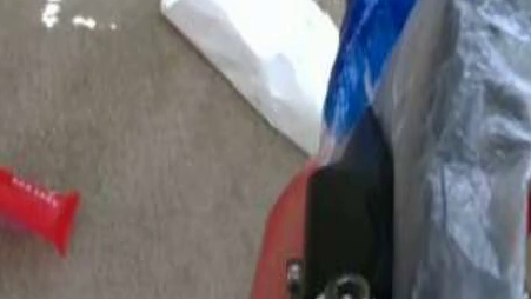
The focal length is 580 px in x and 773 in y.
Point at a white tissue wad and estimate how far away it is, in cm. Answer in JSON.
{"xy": [243, 13], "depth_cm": 50.6}
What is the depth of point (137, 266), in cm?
43.8
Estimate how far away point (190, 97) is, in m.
0.50
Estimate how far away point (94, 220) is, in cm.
43.2
